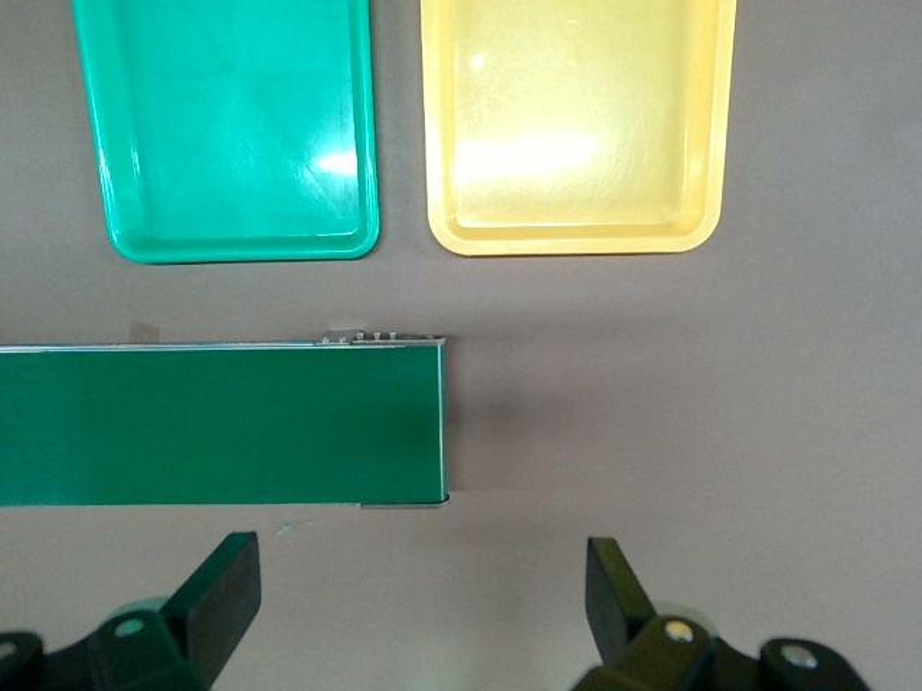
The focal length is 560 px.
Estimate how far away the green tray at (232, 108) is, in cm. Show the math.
Physical size ≈ 25.0 cm
Edges: (94, 132), (372, 125)
Size in pixels = sqrt((372 - 94)^2 + (132 - 125)^2) = 278 px
Depth = focal length * physical size / size in pixels = 560 * 25.0 / 278 = 50.4 cm
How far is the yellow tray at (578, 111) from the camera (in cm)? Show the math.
Physical size ≈ 26.3 cm
Edges: (427, 127), (725, 127)
Size in pixels = 725 - 427 = 298 px
Depth = focal length * physical size / size in pixels = 560 * 26.3 / 298 = 49.4 cm
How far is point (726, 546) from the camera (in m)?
0.604
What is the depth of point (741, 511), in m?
0.595
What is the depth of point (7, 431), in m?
0.506
